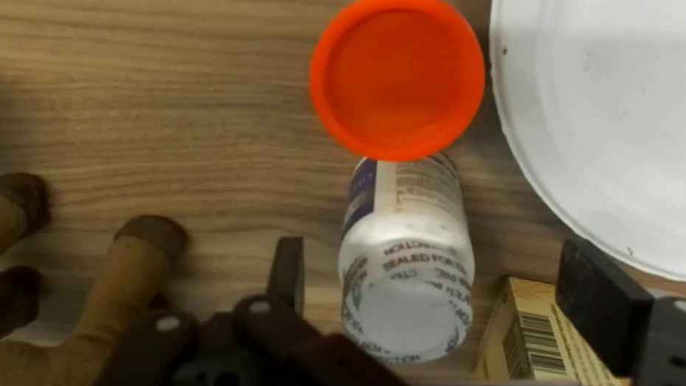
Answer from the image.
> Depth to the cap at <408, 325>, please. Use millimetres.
Roughly 158 millimetres from the viewpoint.
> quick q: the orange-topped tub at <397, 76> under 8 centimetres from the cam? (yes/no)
no
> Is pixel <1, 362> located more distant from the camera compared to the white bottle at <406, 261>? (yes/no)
yes
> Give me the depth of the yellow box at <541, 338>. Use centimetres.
Roughly 21.9 centimetres.
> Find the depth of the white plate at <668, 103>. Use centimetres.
Close to 20.5 centimetres.
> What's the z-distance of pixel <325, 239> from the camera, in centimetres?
Depth: 25.4 centimetres.
